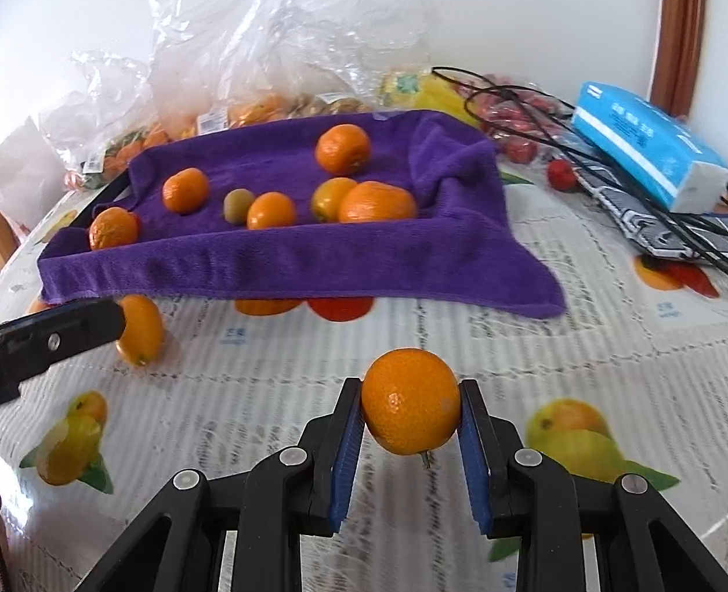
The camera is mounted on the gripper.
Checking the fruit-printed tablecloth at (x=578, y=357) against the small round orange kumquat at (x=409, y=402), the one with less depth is the small round orange kumquat.
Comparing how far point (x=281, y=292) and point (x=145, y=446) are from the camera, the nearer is point (x=145, y=446).
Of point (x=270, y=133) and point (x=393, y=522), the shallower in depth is point (x=393, y=522).
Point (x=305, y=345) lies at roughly 17.0 centimetres from the camera.
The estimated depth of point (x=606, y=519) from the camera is 5.4 centimetres.
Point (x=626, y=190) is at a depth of 22.5 centimetres.
